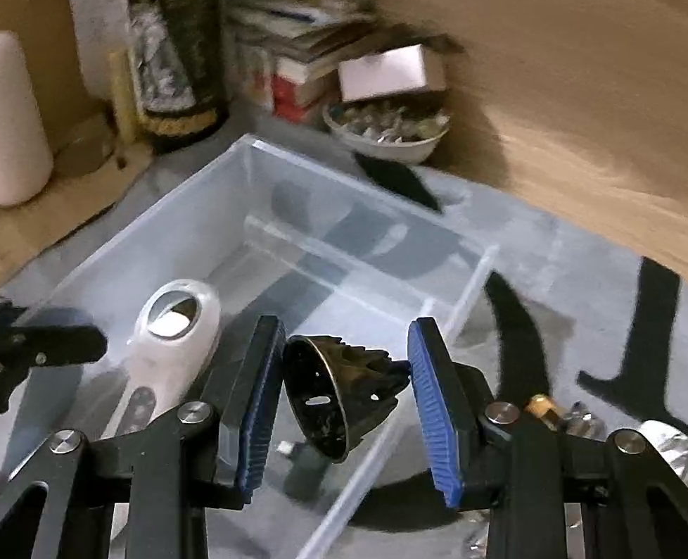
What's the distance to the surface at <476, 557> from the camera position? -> 17.5 centimetres or so.
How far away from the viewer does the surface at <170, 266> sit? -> I'd estimate 23.8 centimetres.
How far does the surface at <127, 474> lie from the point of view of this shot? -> 6.8 centimetres or so.
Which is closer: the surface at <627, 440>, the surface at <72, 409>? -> Going with the surface at <627, 440>.
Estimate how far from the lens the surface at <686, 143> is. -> That's 27.0 centimetres.
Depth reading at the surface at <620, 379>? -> Somewhere near 24.0 centimetres.
